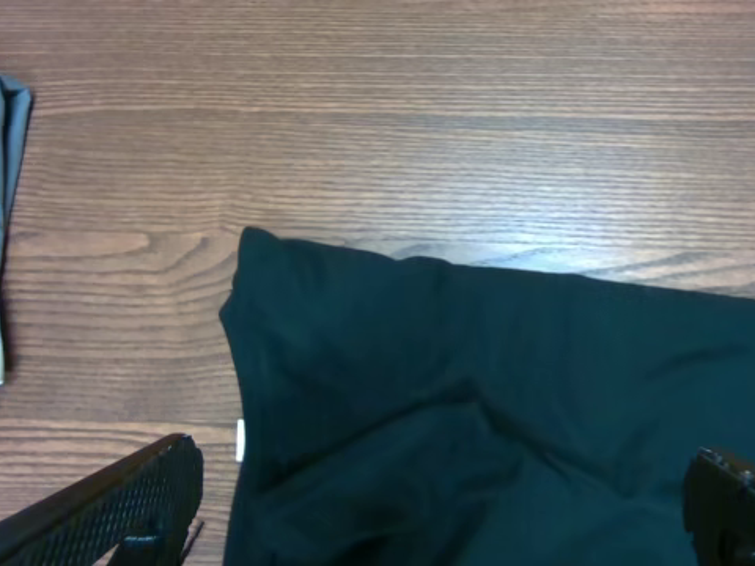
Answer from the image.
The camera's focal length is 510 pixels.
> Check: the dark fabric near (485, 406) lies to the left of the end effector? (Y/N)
N
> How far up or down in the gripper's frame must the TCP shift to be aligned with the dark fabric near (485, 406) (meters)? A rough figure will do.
down: 0.14 m
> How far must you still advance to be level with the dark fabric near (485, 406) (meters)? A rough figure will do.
0.19 m
